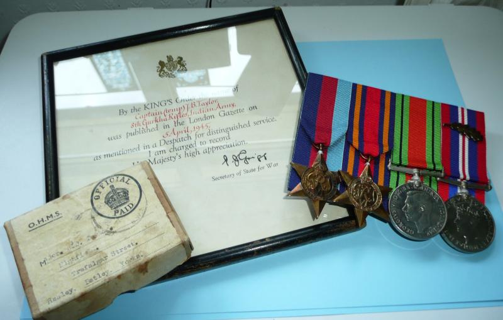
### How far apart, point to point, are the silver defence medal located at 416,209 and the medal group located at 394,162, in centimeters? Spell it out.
three centimetres

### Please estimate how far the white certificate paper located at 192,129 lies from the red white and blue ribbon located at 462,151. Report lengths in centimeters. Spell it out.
eighteen centimetres

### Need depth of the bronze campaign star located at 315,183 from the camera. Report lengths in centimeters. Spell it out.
thirty-three centimetres

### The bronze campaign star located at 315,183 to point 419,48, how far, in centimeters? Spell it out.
sixteen centimetres

